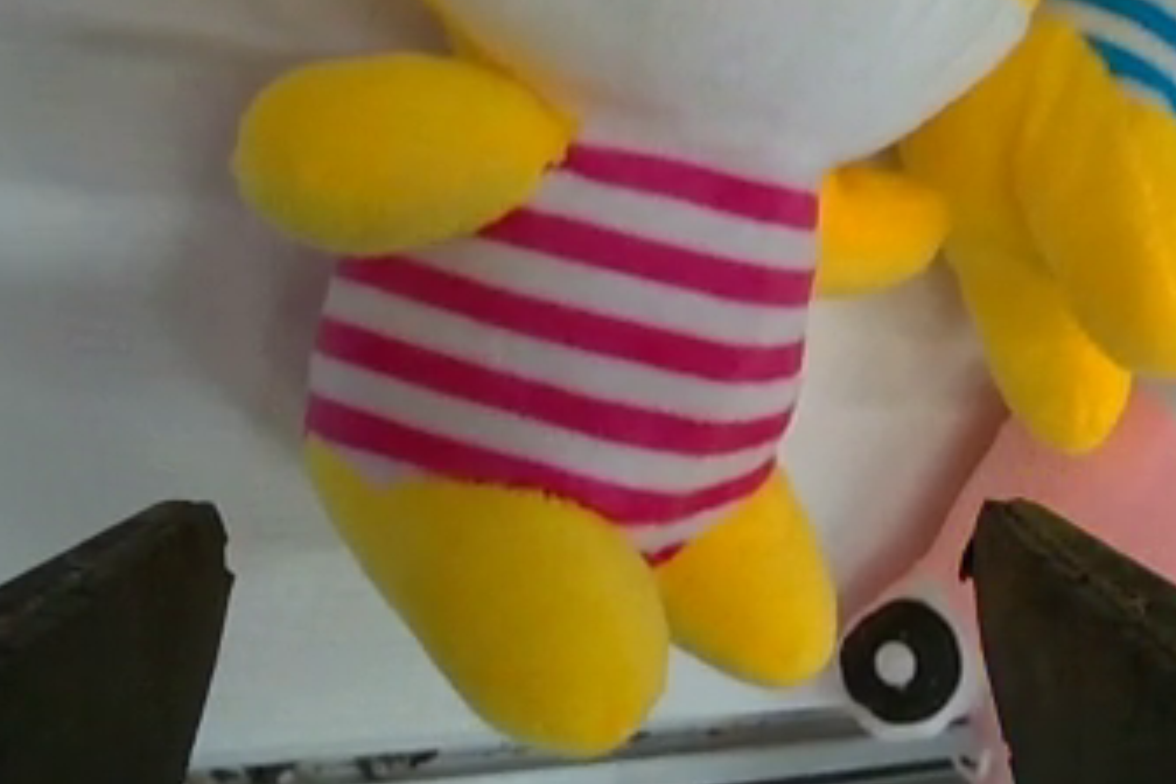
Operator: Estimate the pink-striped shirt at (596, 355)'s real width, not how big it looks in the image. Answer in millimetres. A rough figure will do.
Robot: About 50 mm
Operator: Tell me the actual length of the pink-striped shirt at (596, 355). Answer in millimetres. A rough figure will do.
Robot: About 73 mm
